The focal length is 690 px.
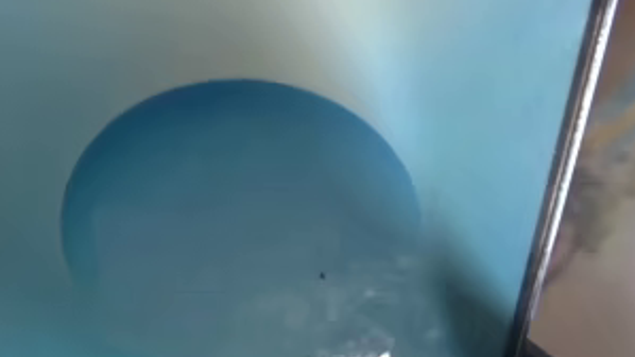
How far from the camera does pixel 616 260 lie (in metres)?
2.85

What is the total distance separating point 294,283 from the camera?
0.08 metres

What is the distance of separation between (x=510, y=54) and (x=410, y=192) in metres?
0.02

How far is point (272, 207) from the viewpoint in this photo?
7.5 centimetres

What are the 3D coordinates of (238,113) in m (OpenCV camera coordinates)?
(-0.008, -0.007, 0.070)

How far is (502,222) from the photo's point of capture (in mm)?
77

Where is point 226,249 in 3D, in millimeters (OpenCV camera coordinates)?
(-10, 8, 77)

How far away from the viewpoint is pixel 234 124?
7.0 centimetres

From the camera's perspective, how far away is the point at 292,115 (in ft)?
0.23

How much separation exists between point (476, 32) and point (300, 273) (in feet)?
0.11

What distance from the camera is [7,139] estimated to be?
6.9cm

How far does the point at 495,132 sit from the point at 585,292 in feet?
9.97

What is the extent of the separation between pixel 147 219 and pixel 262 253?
0.044 ft

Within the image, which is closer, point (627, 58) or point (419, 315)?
point (419, 315)

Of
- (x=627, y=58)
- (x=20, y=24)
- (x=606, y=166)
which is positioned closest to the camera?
(x=20, y=24)

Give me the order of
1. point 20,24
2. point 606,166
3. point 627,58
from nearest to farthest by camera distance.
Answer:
point 20,24 < point 627,58 < point 606,166

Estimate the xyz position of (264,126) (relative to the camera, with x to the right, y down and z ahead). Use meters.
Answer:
(-0.006, -0.005, 0.070)

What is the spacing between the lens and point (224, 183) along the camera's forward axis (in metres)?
0.07

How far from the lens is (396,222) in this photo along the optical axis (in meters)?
0.08

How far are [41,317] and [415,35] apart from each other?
0.173ft

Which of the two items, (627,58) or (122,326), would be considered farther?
(627,58)

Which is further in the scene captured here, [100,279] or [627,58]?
[627,58]
